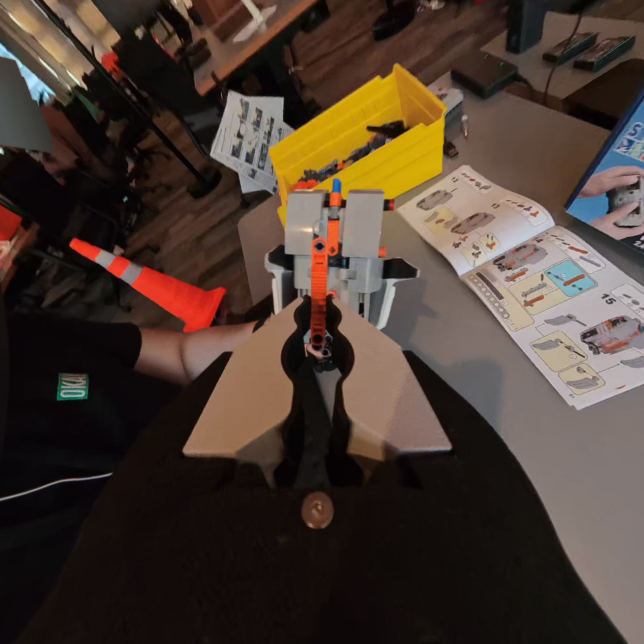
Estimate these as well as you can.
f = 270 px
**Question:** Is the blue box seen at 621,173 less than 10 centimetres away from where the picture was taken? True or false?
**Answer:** false

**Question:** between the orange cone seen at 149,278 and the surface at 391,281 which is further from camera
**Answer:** the orange cone seen at 149,278

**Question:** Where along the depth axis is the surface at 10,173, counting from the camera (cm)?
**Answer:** 158.5 centimetres

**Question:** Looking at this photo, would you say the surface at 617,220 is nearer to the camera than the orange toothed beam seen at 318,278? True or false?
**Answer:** false

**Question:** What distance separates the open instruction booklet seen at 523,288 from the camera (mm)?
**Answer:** 314 millimetres

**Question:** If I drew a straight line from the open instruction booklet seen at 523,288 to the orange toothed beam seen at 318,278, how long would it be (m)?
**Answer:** 0.292 metres

